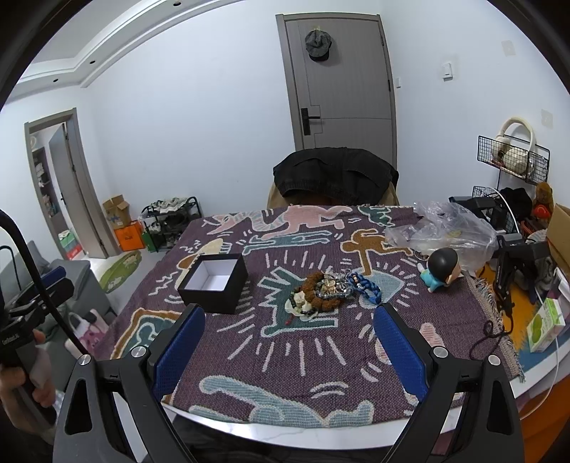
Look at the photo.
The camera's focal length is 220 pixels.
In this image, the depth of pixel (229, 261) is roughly 459mm.
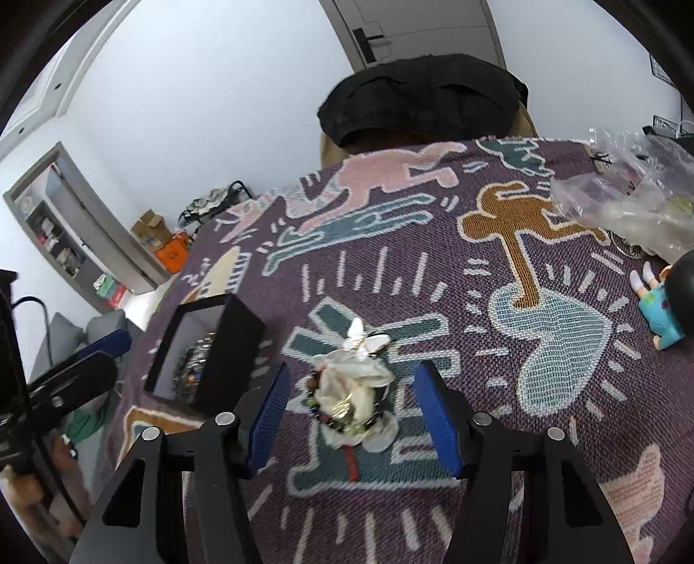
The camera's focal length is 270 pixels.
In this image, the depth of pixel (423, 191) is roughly 324mm.
